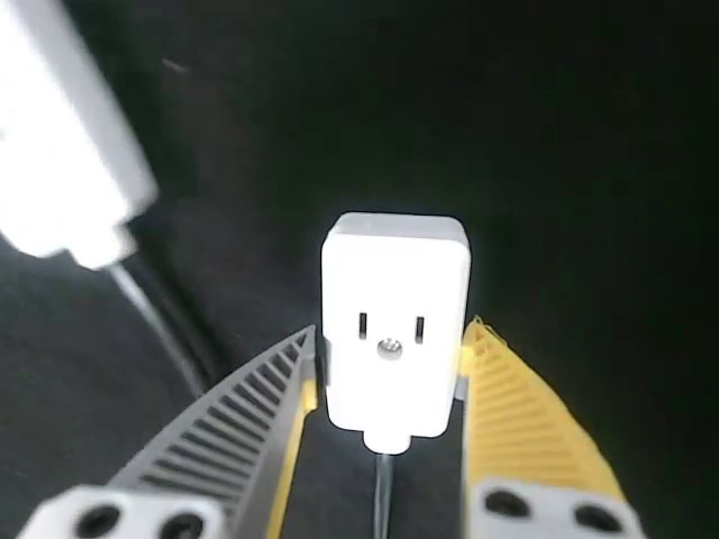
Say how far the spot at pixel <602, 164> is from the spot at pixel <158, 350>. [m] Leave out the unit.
0.120
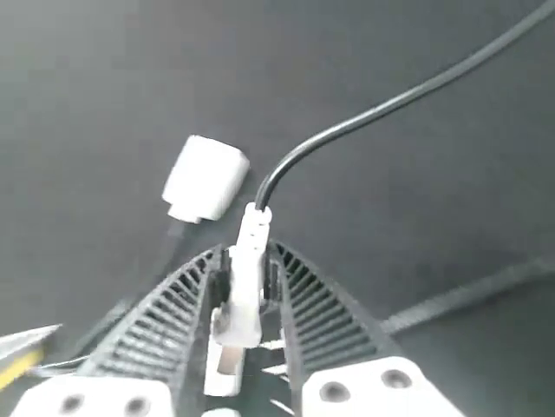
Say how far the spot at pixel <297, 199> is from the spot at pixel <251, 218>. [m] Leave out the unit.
0.121
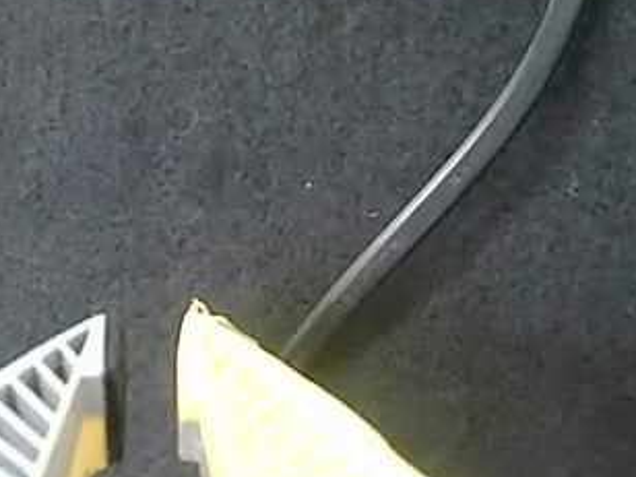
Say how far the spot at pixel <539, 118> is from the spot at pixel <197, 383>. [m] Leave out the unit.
0.077
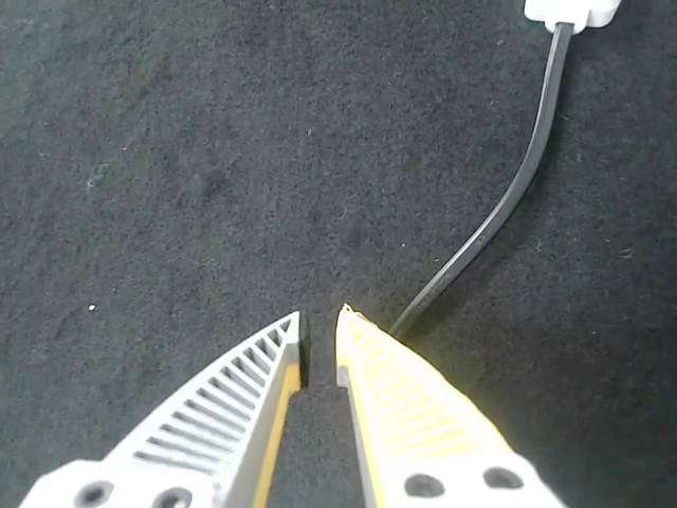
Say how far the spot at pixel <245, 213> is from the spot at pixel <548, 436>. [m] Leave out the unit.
0.120
